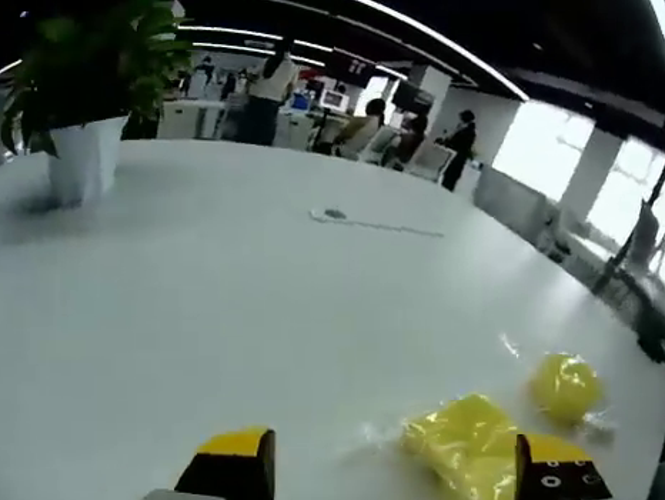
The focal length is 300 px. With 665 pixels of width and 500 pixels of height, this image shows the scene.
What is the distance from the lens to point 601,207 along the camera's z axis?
2985mm

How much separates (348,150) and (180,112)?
174.4cm

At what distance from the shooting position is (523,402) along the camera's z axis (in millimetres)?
218

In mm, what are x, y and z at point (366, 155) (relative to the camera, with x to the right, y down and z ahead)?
(281, -886, 2706)

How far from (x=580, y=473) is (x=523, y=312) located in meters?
0.397

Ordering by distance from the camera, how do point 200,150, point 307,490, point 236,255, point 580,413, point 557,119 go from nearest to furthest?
point 307,490 < point 580,413 < point 236,255 < point 200,150 < point 557,119

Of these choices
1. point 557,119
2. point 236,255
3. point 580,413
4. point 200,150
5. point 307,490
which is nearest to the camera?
point 307,490

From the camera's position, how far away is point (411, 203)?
2.365ft

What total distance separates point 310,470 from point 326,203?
448 mm

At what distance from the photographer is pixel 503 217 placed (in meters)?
1.347

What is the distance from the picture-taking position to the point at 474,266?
480mm

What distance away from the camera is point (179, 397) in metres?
0.163

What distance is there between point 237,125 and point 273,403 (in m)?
2.858

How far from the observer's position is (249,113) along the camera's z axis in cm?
243.8

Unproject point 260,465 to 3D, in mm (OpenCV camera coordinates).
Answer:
(-25, 62, 72)

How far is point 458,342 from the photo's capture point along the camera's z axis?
0.284 m

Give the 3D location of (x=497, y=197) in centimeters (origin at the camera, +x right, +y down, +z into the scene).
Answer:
(80.9, -28.6, 134.1)

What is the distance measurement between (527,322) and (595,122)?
194.74 inches

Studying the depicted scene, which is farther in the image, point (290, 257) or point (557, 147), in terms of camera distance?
point (557, 147)

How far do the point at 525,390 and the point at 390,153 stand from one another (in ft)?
9.659

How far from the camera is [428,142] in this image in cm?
274.9

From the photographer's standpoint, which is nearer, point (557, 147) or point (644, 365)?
point (644, 365)

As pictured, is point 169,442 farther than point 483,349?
No
